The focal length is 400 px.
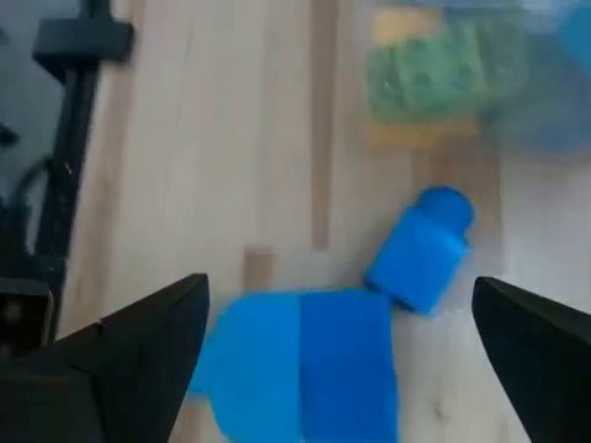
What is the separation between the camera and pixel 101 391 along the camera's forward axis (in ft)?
0.20

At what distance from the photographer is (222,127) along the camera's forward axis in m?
0.23

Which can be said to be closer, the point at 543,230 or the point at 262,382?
the point at 262,382

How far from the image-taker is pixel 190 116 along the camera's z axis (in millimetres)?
230

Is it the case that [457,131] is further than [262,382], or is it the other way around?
[457,131]

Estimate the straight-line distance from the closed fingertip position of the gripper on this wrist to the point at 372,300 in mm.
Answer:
64

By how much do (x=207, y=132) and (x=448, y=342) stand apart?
16.9 centimetres

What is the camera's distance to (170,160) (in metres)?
0.23

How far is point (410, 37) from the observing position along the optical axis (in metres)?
0.17

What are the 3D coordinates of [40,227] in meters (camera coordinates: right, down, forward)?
(-0.139, 0.003, 0.220)

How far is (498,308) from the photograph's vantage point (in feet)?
0.31

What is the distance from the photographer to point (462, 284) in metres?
0.20

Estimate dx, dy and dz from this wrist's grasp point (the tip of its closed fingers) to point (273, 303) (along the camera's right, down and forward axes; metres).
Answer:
(-0.022, 0.016, 0.063)

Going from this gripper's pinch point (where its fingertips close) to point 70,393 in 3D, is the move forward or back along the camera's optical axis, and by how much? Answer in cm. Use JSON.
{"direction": "back", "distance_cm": 5.4}

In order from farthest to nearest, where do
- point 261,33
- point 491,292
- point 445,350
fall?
point 261,33 > point 445,350 > point 491,292

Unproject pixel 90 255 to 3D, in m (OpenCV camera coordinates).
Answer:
(-0.110, 0.018, 0.217)

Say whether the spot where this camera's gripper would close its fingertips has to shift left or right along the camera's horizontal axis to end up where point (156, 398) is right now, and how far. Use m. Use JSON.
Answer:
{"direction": "left", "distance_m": 0.041}

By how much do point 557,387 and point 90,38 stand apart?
0.28 meters

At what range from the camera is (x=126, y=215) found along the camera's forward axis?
220 mm

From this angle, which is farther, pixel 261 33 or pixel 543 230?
pixel 261 33

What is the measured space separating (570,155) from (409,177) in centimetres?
8.6

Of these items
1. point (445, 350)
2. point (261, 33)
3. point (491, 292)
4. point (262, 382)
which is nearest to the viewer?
point (491, 292)

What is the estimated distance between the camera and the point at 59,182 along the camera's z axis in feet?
0.74

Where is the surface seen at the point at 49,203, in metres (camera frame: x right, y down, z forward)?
(-0.136, -0.010, 0.224)

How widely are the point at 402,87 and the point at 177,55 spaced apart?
0.468 ft

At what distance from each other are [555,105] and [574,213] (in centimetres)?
6.9

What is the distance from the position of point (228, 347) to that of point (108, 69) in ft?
0.59
